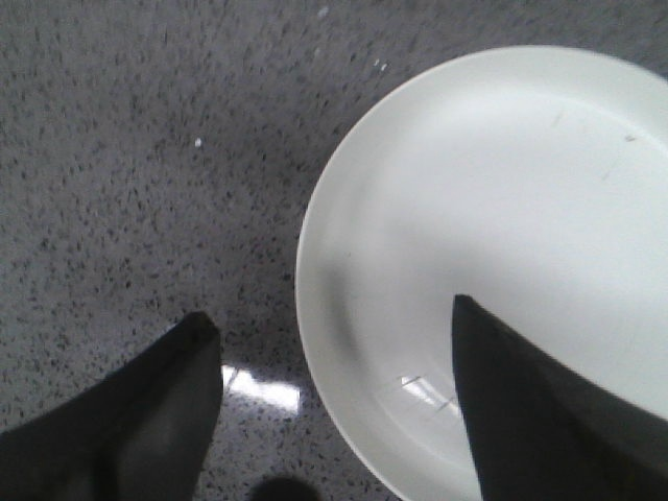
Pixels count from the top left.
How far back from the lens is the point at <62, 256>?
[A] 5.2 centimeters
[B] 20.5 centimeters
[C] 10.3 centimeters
[B]
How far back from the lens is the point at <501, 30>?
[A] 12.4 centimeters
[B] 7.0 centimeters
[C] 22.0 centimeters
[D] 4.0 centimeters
[C]
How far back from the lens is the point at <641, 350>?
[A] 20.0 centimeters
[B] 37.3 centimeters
[A]
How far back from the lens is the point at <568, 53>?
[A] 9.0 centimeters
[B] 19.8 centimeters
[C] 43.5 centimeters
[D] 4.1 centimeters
[B]
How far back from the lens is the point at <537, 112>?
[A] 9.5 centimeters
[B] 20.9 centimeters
[B]
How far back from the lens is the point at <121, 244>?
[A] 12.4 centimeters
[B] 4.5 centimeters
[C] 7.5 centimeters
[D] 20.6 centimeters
[D]
